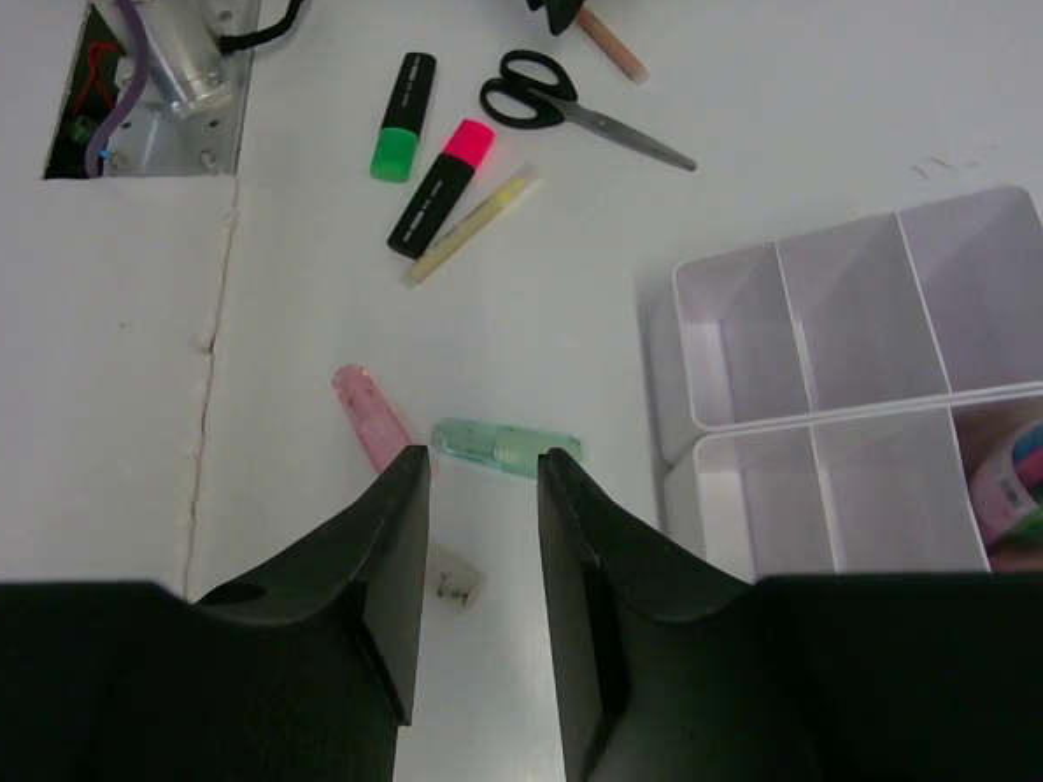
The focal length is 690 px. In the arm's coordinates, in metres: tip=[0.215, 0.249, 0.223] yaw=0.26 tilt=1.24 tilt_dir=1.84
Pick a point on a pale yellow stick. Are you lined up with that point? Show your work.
Pale yellow stick: at (510, 190)
Where the gripper would land if it went straight down: (488, 577)
Gap right in the image: about 0.015 m
Gap up in the image: about 0.242 m
Image right, in the arm's axes = (cos(yaw), sin(yaw)) = (cos(0.26), sin(0.26)) = (0.966, 0.257)
Image up, in the arm's axes = (-sin(yaw), cos(yaw)) = (-0.257, 0.966)
Move = gap right * image right + gap up * image up = 0.015 * (0.966, 0.257) + 0.242 * (-0.257, 0.966) = (-0.048, 0.238) m
New position = tip + move = (0.215, 0.249) + (-0.048, 0.238) = (0.167, 0.487) m
Distance to move = sqrt((-0.048)^2 + 0.238^2) = 0.243 m
Lined up (within 0.02 m)? 0.243 >= 0.02, so no
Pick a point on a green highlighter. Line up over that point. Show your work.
Green highlighter: at (510, 449)
Where the gripper would land if it went straight down: (488, 577)
Gap right in the image: about 0.012 m
Gap up in the image: about 0.068 m
Image right, in the arm's axes = (cos(yaw), sin(yaw)) = (cos(0.26), sin(0.26)) = (0.966, 0.257)
Image up, in the arm's axes = (-sin(yaw), cos(yaw)) = (-0.257, 0.966)
Move = gap right * image right + gap up * image up = 0.012 * (0.966, 0.257) + 0.068 * (-0.257, 0.966) = (-0.006, 0.069) m
New position = tip + move = (0.215, 0.249) + (-0.006, 0.069) = (0.209, 0.318) m
Distance to move = sqrt((-0.006)^2 + 0.069^2) = 0.069 m
Lined up before the move (within 0.02 m)? 0.069 >= 0.02, so no
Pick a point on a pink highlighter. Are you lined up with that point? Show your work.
Pink highlighter: at (379, 430)
Where the gripper would land if it went straight down: (488, 577)
Gap right in the image: about -0.062 m
Gap up in the image: about 0.080 m
Image right, in the arm's axes = (cos(yaw), sin(yaw)) = (cos(0.26), sin(0.26)) = (0.966, 0.257)
Image up, in the arm's axes = (-sin(yaw), cos(yaw)) = (-0.257, 0.966)
Move = gap right * image right + gap up * image up = -0.062 * (0.966, 0.257) + 0.080 * (-0.257, 0.966) = (-0.080, 0.061) m
New position = tip + move = (0.215, 0.249) + (-0.080, 0.061) = (0.135, 0.310) m
Distance to move = sqrt((-0.080)^2 + 0.061^2) = 0.101 m
Lined up (within 0.02 m)? 0.101 >= 0.02, so no
